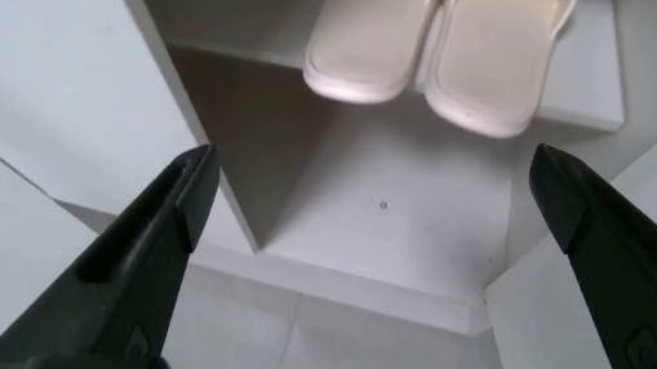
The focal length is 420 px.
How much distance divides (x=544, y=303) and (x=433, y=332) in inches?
11.03

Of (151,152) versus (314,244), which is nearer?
(151,152)

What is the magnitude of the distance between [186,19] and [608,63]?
0.32m

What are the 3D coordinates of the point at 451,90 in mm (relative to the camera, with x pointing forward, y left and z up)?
(259, -77, 59)

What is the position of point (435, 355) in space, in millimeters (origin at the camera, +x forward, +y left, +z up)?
(563, -145, -231)

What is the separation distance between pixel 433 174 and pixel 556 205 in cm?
39.9

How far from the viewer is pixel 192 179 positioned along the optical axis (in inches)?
4.45

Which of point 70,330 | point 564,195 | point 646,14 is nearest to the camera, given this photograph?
point 70,330

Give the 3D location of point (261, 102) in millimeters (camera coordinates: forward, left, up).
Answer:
(574, 90, 111)

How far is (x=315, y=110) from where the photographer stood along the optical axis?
0.56 m

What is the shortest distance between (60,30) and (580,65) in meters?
0.32

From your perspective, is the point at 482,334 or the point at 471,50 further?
the point at 482,334

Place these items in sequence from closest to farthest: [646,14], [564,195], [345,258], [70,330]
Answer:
[70,330]
[564,195]
[646,14]
[345,258]

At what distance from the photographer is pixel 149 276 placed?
3.49 inches

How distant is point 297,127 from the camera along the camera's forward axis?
0.55 meters

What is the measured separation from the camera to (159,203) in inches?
4.09

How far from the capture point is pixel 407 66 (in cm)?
27.2

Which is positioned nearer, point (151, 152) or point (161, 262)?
point (161, 262)

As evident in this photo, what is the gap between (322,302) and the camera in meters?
0.60

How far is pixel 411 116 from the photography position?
542 mm

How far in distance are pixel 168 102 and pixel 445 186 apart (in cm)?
33.5

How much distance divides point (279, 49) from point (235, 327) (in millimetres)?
415

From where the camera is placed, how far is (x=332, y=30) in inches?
11.67
